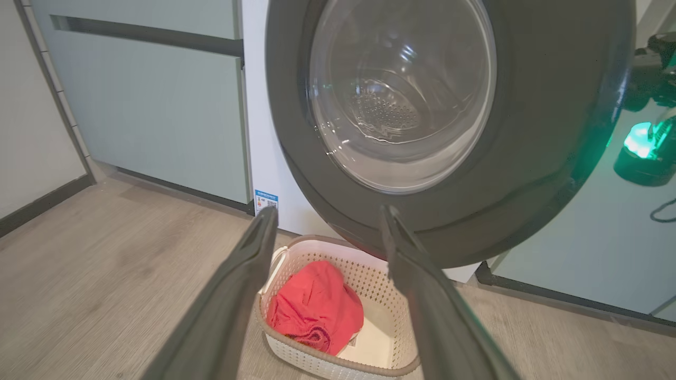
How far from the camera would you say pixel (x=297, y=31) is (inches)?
approx. 17.0 in
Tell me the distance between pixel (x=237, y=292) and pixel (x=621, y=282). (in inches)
approx. 33.3 in
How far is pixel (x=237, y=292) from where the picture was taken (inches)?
approx. 2.8 in
